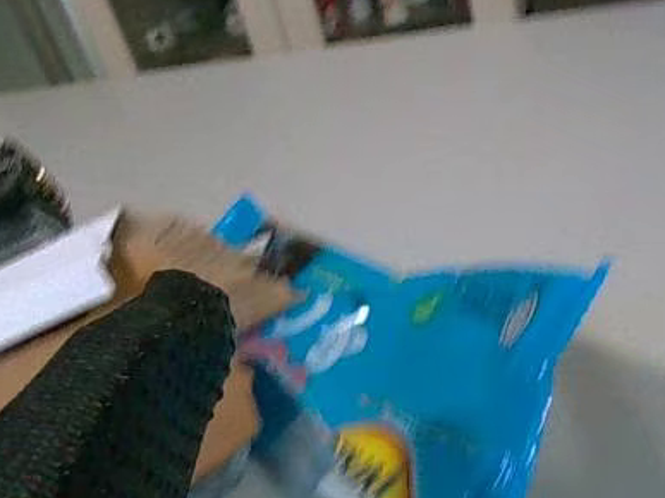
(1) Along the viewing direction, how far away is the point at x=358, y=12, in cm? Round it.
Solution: 102 cm
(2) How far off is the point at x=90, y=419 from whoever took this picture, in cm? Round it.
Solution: 7 cm
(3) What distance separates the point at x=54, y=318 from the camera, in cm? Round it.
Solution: 19 cm
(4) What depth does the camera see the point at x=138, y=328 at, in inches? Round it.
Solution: 3 in
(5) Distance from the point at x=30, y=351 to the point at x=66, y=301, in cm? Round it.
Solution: 2 cm
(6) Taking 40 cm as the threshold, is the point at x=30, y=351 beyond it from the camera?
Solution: no
